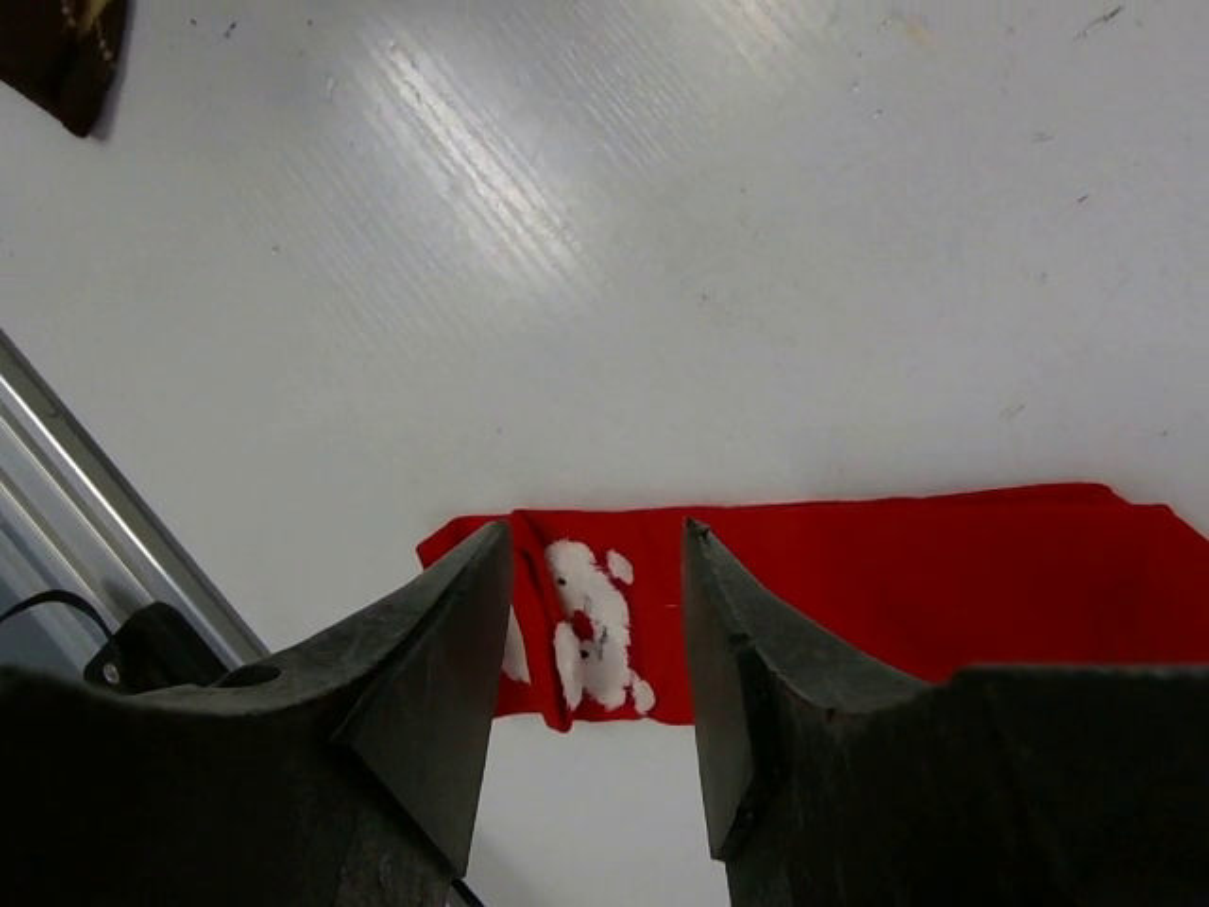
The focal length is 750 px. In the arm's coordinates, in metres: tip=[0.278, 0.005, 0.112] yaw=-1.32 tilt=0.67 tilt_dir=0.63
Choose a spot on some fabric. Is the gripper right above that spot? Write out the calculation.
Fabric: at (1047, 575)
Going straight down, the gripper lands at: (697, 428)
Gap right in the picture ≈ 0.107 m
Gap up in the picture ≈ -0.035 m
Picture right, in the arm's axes = (cos(yaw), sin(yaw)) = (cos(-1.32), sin(-1.32)) = (0.248, -0.969)
Picture up, in the arm's axes = (-sin(yaw), cos(yaw)) = (0.969, 0.248)
Move = gap right × picture right + gap up × picture up = 0.107 × (0.248, -0.969) + (-0.035) × (0.969, 0.248) = (-0.007, -0.112) m
Target = tip + move = (0.278, 0.005) + (-0.007, -0.112) = (0.271, -0.107) m
Length of the move = √((-0.007)² + (-0.112)²) = 0.112 m
Lined up (within 0.02 m)? 0.112 ≥ 0.02, so no
